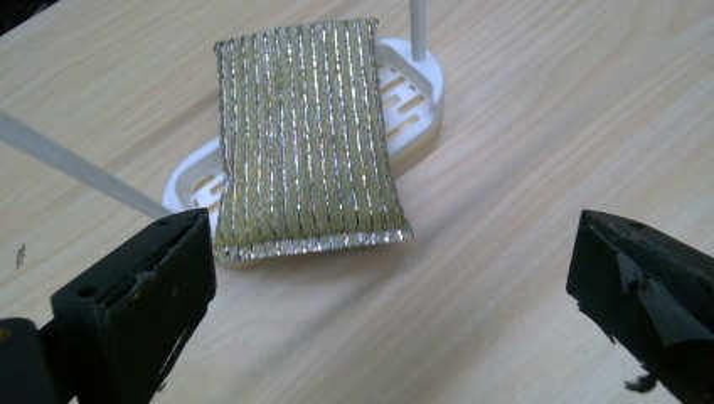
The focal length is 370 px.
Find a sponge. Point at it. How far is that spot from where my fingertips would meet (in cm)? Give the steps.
Where the fingertips would meet: at (388, 226), depth ~ 11.4 cm
Sponge: at (307, 137), depth ~ 18.3 cm
Ahead = object depth - fingertip depth = 18.3 - 11.4 = 6.9 cm
Right of the fingertips ~ -3.5 cm
Down from the fingertips ~ -4.0 cm
Total distance = sqrt(ahead**2 + right**2 + down**2) = sqrt(6.9**2 + (-3.5)**2 + (-4.0)**2) = 8.7 cm
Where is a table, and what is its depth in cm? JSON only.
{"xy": [541, 152], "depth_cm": 19.6}
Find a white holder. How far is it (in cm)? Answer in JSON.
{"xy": [404, 93], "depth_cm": 20.5}
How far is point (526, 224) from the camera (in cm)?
18.4
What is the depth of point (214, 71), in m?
0.257
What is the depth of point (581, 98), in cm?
20.4
